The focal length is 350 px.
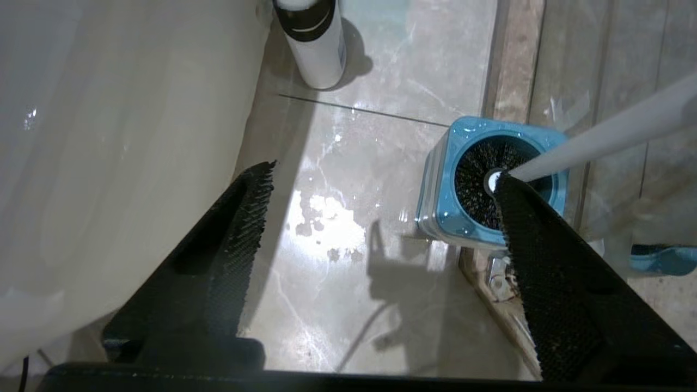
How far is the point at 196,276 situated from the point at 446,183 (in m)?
0.248

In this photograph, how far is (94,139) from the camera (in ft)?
0.786

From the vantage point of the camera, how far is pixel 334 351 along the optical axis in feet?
1.508

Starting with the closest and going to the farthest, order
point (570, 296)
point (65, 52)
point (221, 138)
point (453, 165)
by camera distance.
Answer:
1. point (570, 296)
2. point (65, 52)
3. point (453, 165)
4. point (221, 138)

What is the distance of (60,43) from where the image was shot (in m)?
0.196

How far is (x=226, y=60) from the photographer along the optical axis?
0.400 m

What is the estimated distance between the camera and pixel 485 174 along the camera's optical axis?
0.307m

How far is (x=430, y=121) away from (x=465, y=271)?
0.207m

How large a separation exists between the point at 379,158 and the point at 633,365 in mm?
425

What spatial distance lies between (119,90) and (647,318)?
1.006 feet

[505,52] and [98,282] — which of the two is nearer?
[98,282]

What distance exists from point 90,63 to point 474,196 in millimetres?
298

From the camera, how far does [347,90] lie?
0.492m

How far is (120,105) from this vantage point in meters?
0.254

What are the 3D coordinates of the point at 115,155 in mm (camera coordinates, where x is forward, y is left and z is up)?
(264, 180, 30)

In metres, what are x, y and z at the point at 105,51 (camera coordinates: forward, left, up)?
(0.228, 0.163, 0.095)

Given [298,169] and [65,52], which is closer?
[65,52]

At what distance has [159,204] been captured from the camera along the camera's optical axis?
343 millimetres

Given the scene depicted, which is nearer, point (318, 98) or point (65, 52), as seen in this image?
point (65, 52)

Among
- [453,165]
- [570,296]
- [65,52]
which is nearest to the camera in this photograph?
[570,296]

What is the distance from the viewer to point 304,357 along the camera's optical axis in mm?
460

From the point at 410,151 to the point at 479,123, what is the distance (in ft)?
0.583

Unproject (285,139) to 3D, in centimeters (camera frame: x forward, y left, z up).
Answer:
(48.9, 9.2, 7.8)
